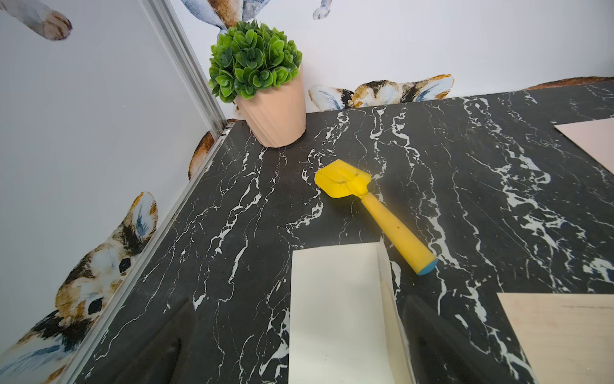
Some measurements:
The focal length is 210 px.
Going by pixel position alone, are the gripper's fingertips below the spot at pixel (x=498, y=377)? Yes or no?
no
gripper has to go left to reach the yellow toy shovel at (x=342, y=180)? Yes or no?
no
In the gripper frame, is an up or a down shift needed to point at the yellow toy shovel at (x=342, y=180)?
down
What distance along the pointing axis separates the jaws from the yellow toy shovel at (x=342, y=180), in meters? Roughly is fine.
0.21 meters
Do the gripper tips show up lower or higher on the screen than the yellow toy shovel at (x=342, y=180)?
lower
